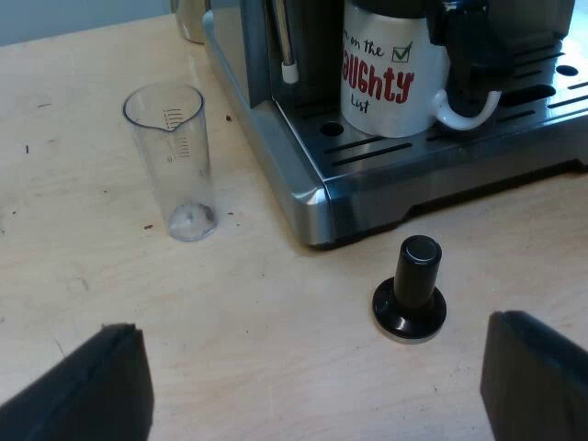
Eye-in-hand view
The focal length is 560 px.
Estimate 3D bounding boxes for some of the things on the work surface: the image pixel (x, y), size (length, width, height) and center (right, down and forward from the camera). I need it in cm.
- black coffee tamper: [409, 306]; [4.7, 3.7, 6.9]; [7.5, 4.5, 35.4] cm

